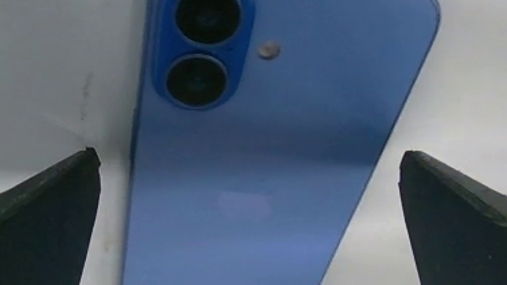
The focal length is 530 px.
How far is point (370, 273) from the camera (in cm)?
20.4
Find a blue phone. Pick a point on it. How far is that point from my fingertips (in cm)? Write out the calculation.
Where the fingertips would meet: pixel (250, 165), depth ≈ 14.9 cm
Blue phone: pixel (283, 58), depth ≈ 13.2 cm
Forward = object depth − fingertip depth = 13.2 − 14.9 = -1.7 cm
Right of the fingertips ≈ 0.8 cm
Down from the fingertips ≈ -2.9 cm
Distance = √(forward² + right² + down²) = √((-1.7)² + 0.8² + (-2.9)²) = 3.5 cm
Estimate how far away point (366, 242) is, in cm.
19.2
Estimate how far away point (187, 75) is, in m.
0.125
